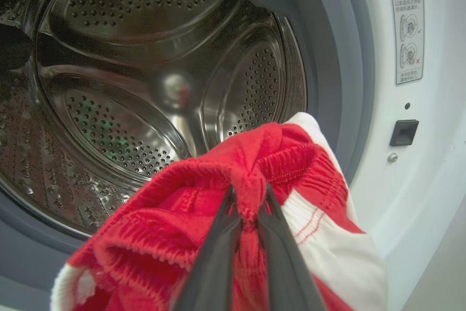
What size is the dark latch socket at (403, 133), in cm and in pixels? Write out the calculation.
Physical size ≈ 2.3 cm
Edges: (400, 146), (408, 119)
Size in the image = √((408 - 400)² + (146 - 119)²) = 28 px
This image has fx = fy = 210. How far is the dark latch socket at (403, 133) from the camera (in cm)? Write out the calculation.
Distance = focal length · physical size / size in the image = 210 · 2.3 / 28 = 17.2 cm
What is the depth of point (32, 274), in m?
0.163
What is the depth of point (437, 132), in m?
0.174
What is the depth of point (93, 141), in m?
0.461
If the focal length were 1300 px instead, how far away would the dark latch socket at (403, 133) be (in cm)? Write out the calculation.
Distance = focal length · physical size / size in the image = 1300 · 2.3 / 28 = 106.8 cm
